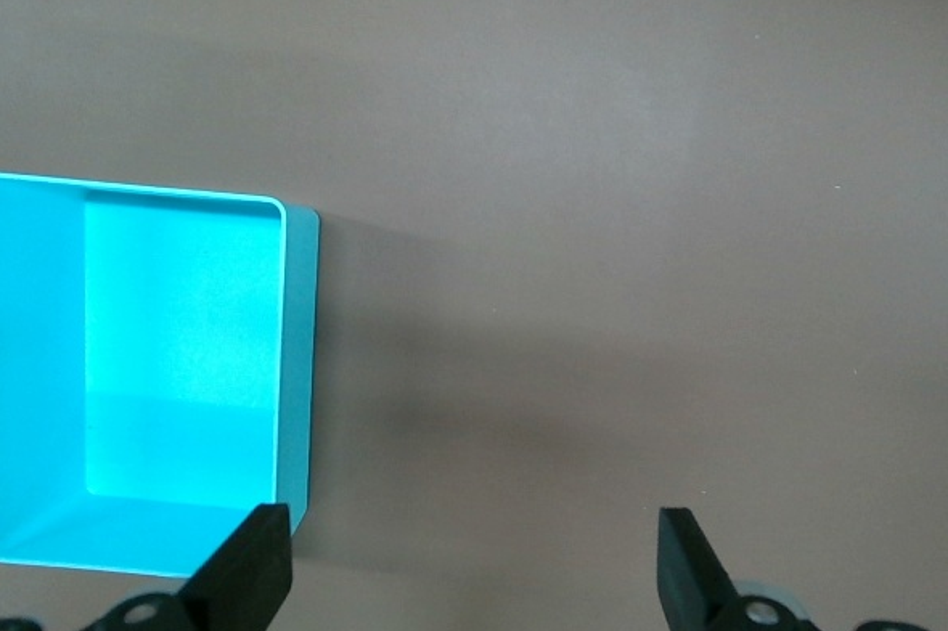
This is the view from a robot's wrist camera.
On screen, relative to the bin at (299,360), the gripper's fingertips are lower.
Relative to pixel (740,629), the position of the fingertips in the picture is higher.
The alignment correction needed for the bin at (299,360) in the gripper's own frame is 0.179 m to the left and 0.037 m down.
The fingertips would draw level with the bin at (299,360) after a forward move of 0.377 m.
